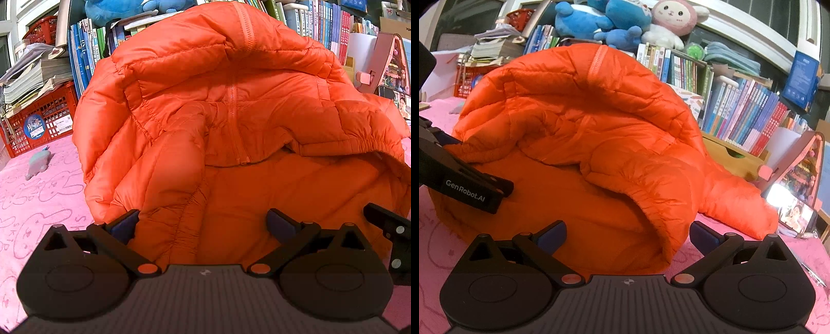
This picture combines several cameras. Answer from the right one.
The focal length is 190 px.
From the camera's viewpoint, the closer of the jacket at (646, 171) and the surface at (668, 238) is the surface at (668, 238).
Measured from the camera, the surface at (785, 174) is 35.0cm away.
As the crow flies, the jacket at (646, 171) to the surface at (785, 174) is 39.9cm.
The estimated distance from the surface at (687, 214) to the surface at (668, 238) is 3.7cm.
The surface at (508, 46) lies at a distance from the surface at (538, 174) of about 52.1cm.
